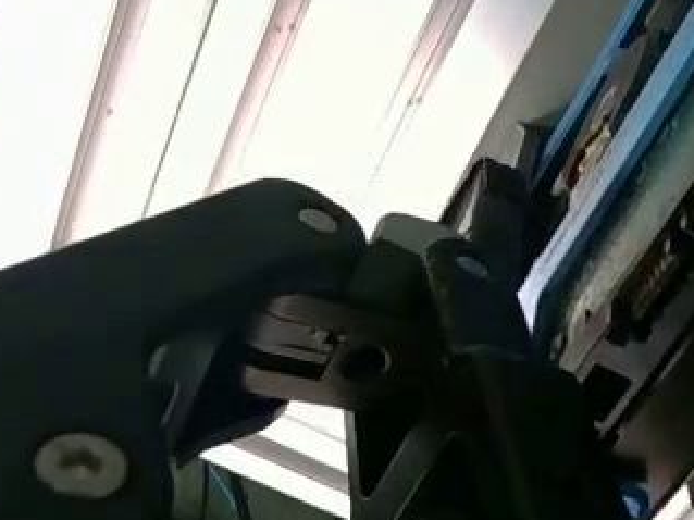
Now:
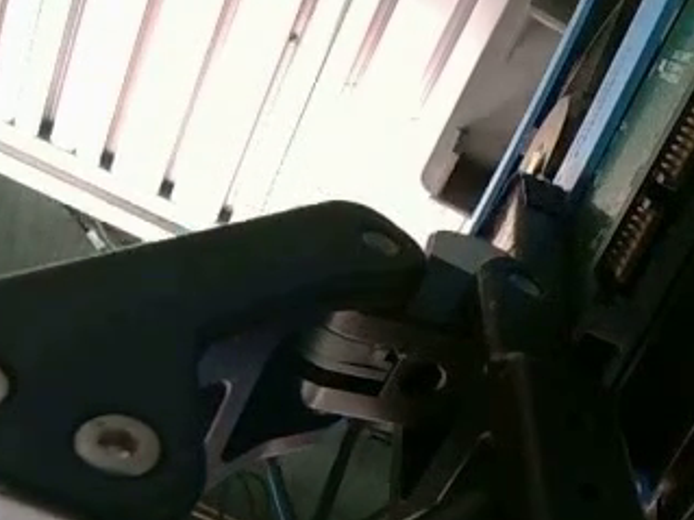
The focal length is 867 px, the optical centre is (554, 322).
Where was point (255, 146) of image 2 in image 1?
[97, 155]
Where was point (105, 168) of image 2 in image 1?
out of view
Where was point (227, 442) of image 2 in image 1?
on the gripper
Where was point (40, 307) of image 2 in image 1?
on the gripper
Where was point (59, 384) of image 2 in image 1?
on the gripper
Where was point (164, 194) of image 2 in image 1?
out of view
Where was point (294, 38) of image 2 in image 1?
out of view
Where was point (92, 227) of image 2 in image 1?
hidden
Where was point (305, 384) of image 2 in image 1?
on the gripper
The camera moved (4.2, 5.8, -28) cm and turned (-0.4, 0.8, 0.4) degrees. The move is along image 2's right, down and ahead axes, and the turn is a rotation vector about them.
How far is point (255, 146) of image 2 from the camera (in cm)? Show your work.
Match in image 1: (97, 155)
Lens distortion: small
With the camera's turn undone = (97, 155) rotated by (0.4, -0.8, -0.4) degrees = (80, 151)
Parallax in x = 80 - 255 = -175 px
Pixels from centre = 80 - 554 = -474 px
Depth = (focal length * move right - pixels from centre * move ahead) / parallax = (867 * 4.2 - (-474) * (-28)) / (-175) = (3641.4 - 13272) / (-175) = -9630.6 / (-175) = 55.0 cm
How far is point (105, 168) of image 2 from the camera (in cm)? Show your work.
Match in image 1: out of view, so can't triangulate
Estimated depth: about 55.7 cm
